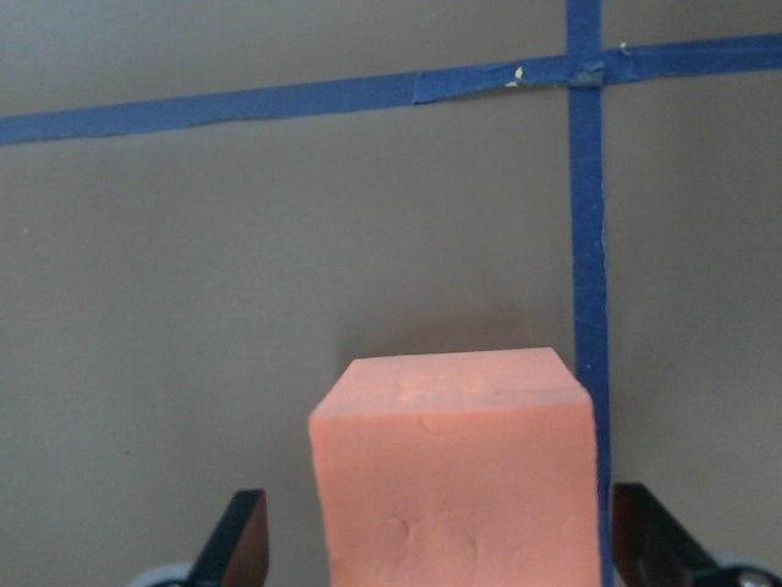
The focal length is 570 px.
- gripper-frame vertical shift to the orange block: 2.7 centimetres up
